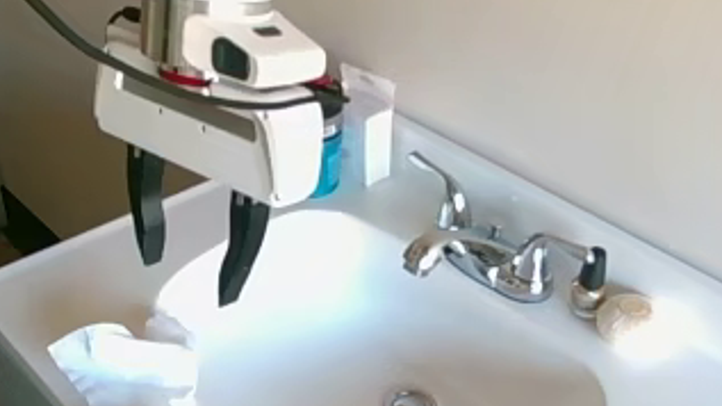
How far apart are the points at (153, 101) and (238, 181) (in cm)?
9.5
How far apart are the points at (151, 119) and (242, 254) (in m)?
0.118
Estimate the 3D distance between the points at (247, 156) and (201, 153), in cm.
4.5
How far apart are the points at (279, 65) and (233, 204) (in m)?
0.114
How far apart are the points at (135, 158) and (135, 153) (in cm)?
0.4
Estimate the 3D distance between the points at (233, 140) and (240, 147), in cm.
0.7
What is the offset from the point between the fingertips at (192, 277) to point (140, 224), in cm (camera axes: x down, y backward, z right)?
-4.0, -0.7, -4.2
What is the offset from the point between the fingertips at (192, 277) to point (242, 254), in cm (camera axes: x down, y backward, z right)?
-2.0, 4.7, 4.5
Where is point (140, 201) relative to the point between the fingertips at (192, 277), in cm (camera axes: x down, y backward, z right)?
-5.8, -0.1, -4.0
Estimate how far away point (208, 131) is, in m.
0.617
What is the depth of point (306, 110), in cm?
58.8
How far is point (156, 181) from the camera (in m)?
0.684
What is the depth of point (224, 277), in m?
0.651
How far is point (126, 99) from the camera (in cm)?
66.3
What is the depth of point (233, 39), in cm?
56.8
